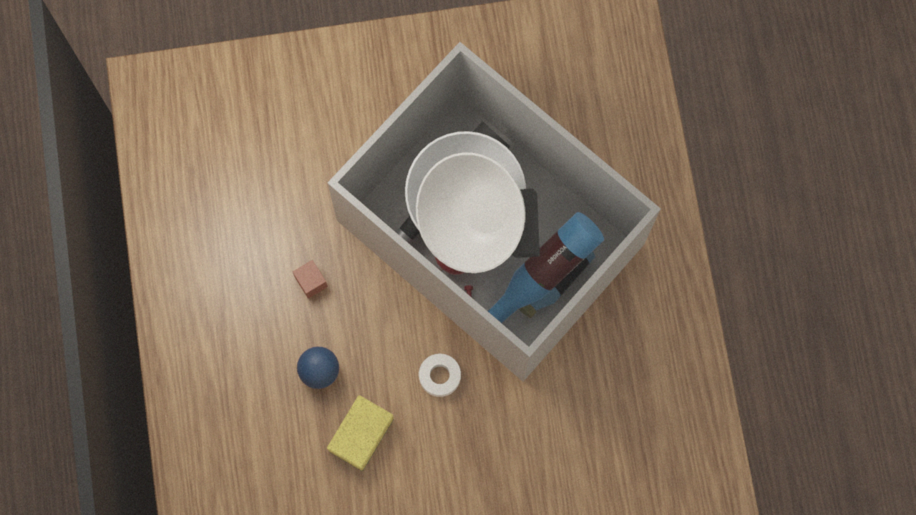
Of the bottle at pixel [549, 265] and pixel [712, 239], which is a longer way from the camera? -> pixel [712, 239]
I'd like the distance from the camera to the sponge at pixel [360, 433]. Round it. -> roughly 9 ft
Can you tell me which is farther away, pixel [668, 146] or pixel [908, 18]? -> pixel [908, 18]
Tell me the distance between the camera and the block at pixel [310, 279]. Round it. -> roughly 9 ft
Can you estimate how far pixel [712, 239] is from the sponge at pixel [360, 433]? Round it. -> roughly 4 ft
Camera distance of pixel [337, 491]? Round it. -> roughly 9 ft
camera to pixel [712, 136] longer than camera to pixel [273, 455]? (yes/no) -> yes
